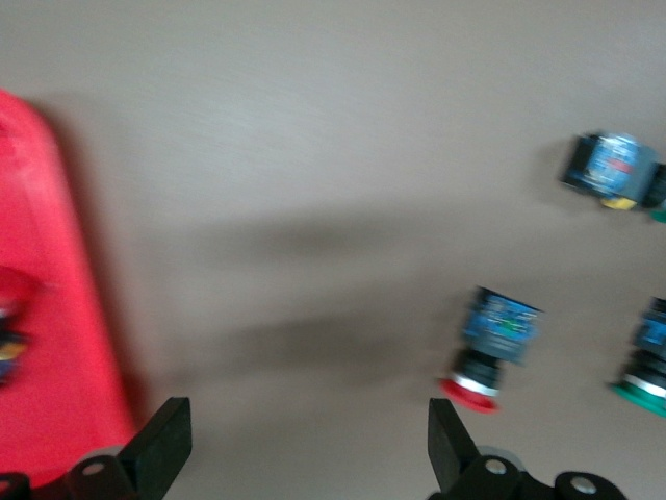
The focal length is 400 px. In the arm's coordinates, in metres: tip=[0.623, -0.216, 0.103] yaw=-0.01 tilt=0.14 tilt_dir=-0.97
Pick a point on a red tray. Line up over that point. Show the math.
Red tray: pixel (63, 406)
Where the gripper would land: (307, 311)
Gap right in the picture ≈ -0.165 m
Gap up in the picture ≈ -0.056 m
Picture right, in the arm's axes = (cos(yaw), sin(yaw)) = (cos(-0.01), sin(-0.01)) = (1.000, -0.010)
Picture up, in the arm's axes = (-sin(yaw), cos(yaw)) = (0.010, 1.000)
Move = gap right · picture right + gap up · picture up = -0.165 · (1.000, -0.010) + (-0.056) · (0.010, 1.000) = (-0.166, -0.054) m
Target = tip + move = (0.623, -0.216) + (-0.166, -0.054) = (0.457, -0.270) m
Length of the move = √((-0.166)² + (-0.054)²) = 0.175 m
Lined up to begin with (within 0.02 m)? 0.175 ≥ 0.02, so no
